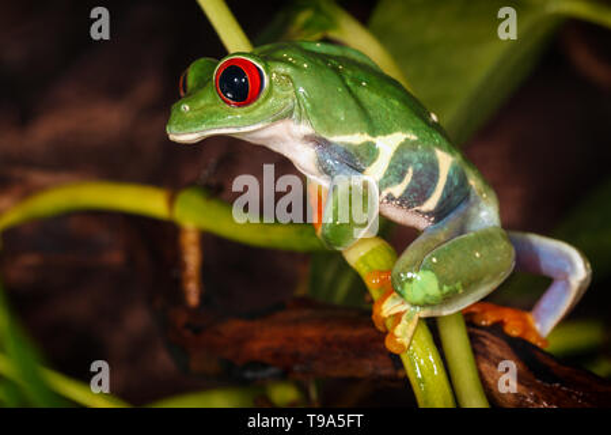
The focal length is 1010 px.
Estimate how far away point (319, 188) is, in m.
0.180
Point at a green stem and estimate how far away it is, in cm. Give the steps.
Pixel: (421, 340)
Endpoints: (361, 239), (444, 407)
Size in pixels = sqrt((444 - 361)^2 + (407 - 239)^2) = 187 px
Real size ≈ 3.1 cm
Distance from the camera = focal length * real size / size in pixels = 1010 * 3.1 / 187 = 16.7 cm
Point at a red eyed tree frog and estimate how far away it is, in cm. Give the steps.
Pixel: (403, 169)
Endpoints: (200, 59), (562, 316)
Size in pixels = sqrt((562 - 200)^2 + (316 - 59)^2) = 444 px
Real size ≈ 7.4 cm
Distance from the camera = focal length * real size / size in pixels = 1010 * 7.4 / 444 = 16.8 cm
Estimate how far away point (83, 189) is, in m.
0.236
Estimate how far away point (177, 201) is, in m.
0.226
